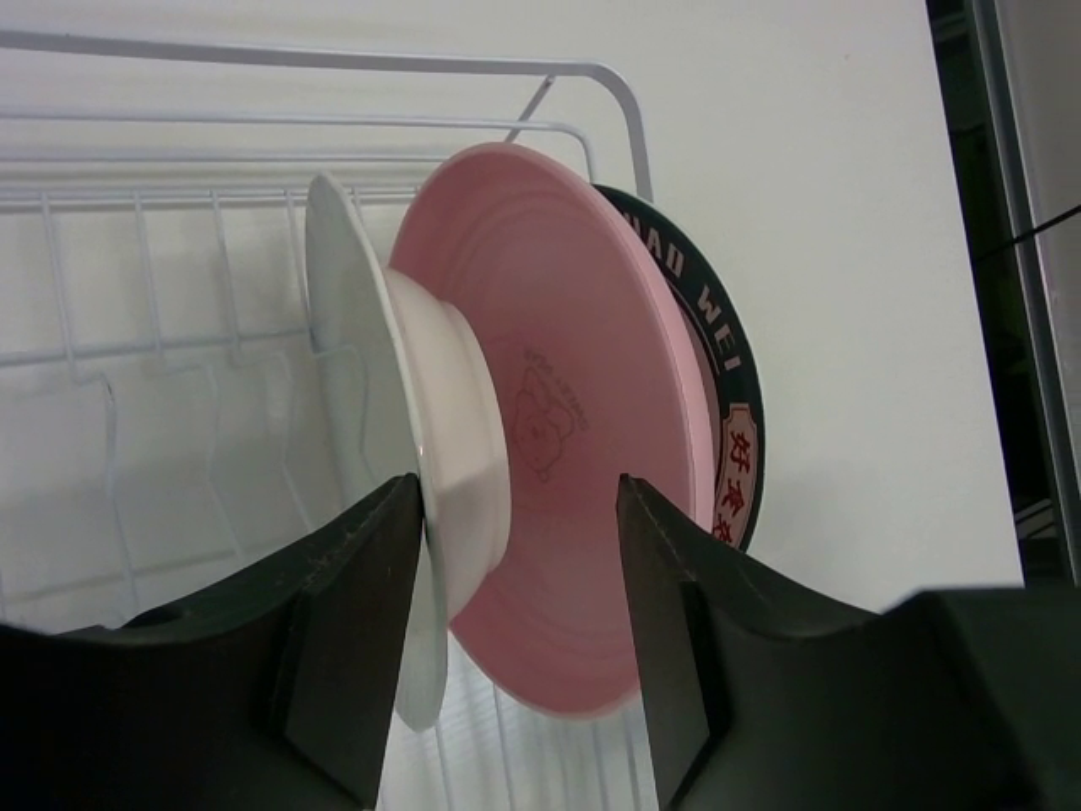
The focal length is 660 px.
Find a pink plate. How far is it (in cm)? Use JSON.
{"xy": [509, 237], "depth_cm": 23.6}
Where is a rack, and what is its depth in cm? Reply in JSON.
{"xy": [152, 228], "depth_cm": 28.5}
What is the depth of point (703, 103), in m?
0.408
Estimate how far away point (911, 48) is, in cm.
48.8
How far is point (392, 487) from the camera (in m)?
0.132
